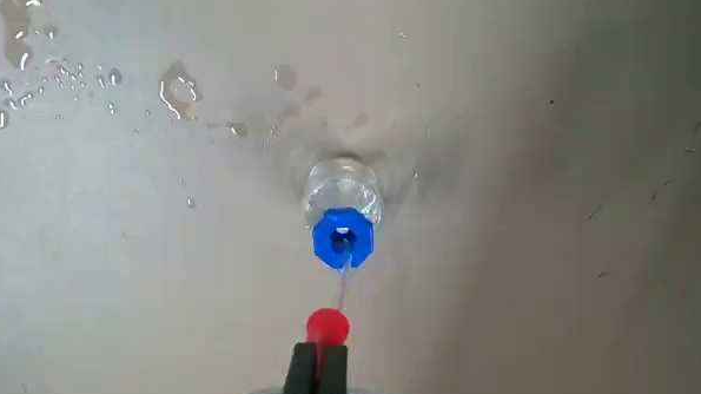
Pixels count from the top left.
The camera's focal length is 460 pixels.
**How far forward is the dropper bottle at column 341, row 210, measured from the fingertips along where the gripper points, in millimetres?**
It's 112 millimetres.

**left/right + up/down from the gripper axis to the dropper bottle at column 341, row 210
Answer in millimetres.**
It's 4 millimetres right and 39 millimetres up.

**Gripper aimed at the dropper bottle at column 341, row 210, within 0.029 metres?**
nope

